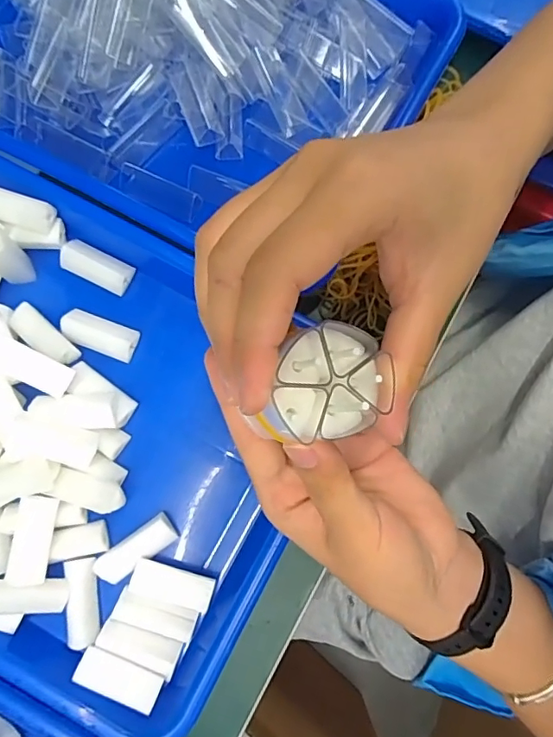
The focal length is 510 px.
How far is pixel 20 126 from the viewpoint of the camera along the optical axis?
341 millimetres

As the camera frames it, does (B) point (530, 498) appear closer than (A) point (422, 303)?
No

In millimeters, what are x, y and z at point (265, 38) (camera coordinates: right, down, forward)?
(-7, -218, 334)

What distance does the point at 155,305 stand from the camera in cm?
33.0

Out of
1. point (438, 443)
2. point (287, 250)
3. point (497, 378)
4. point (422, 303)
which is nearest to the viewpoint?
point (287, 250)

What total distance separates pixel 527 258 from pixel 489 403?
0.10 meters

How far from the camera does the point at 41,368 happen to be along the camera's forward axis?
0.944 feet

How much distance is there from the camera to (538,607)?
267 mm

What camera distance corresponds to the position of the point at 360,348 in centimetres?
17.2

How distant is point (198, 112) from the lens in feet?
1.12

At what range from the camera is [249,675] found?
302mm

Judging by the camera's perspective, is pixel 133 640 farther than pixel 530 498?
No

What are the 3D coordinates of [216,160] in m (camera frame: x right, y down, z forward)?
(-0.042, -0.145, 0.352)

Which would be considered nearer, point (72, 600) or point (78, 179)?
point (72, 600)

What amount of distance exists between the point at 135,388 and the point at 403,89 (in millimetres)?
262

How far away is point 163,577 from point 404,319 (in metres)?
0.20

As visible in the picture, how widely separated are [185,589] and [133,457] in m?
0.08

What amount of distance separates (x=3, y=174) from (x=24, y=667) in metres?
0.29

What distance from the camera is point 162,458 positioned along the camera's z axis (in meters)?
0.32

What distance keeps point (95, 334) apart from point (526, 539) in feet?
1.05

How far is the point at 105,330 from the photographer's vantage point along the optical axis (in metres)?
0.32

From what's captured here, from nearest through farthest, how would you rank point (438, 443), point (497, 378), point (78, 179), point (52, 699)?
point (52, 699), point (78, 179), point (497, 378), point (438, 443)

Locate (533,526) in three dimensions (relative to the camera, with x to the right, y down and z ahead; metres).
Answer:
(0.175, 0.108, 0.346)
